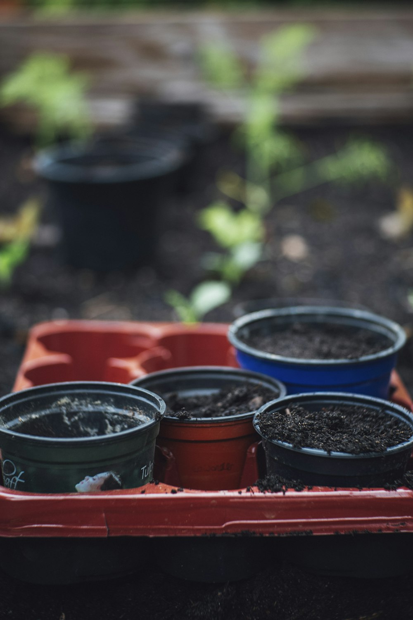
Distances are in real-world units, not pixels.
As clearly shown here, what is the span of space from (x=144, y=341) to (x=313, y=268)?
4.41ft

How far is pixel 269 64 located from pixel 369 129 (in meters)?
0.87

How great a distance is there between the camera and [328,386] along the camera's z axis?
5.23 ft

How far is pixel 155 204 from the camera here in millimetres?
3156

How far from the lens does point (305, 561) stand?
4.21 feet

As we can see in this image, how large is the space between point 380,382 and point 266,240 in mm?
1897

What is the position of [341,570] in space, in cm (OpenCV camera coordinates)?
(26, 51, 128)

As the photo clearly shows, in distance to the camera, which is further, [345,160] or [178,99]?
[178,99]

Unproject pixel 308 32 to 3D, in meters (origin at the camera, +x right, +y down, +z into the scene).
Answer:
(0.70, -1.91, 4.48)

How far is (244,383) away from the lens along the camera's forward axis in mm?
1663

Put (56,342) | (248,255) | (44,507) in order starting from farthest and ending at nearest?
(248,255) → (56,342) → (44,507)

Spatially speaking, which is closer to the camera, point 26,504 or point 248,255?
point 26,504

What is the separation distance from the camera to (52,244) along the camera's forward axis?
3445 millimetres

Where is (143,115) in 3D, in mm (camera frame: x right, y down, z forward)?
(-433, -1328, 4449)

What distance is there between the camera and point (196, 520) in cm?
124

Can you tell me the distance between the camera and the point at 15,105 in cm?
491

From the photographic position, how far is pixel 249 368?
1701 millimetres

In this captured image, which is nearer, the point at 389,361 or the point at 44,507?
the point at 44,507

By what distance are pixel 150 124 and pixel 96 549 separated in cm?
337

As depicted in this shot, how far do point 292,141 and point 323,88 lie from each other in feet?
1.78

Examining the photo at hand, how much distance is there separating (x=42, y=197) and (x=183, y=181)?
0.91 meters

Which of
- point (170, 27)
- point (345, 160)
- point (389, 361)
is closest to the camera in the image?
point (389, 361)

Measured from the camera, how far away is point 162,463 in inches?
56.8
